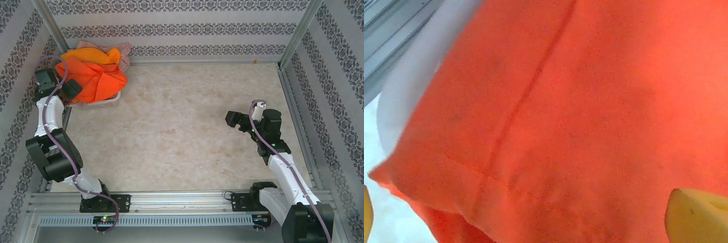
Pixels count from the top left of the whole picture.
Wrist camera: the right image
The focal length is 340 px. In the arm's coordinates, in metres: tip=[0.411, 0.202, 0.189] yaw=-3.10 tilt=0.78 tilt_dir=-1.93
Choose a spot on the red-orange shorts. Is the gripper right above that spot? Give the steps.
Red-orange shorts: pixel (609, 84)
Going straight down, the gripper lands at: (509, 201)
Gap right in the image ≈ 0.035 m
Gap up in the image ≈ 0.038 m
Image right, in the arm's axes = (cos(yaw), sin(yaw)) = (cos(-3.10), sin(-3.10)) = (-0.999, -0.042)
Image up, in the arm's axes = (-sin(yaw), cos(yaw)) = (0.042, -0.999)
Move = gap right × image right + gap up × image up = 0.035 × (-0.999, -0.042) + 0.038 × (0.042, -0.999) = (-0.033, -0.039) m
New position = tip + move = (0.411, 0.202) + (-0.033, -0.039) = (0.378, 0.163) m
Distance to move = √((-0.033)² + (-0.039)²) = 0.051 m
Lined up (within 0.02 m)? 0.051 ≥ 0.02, so no
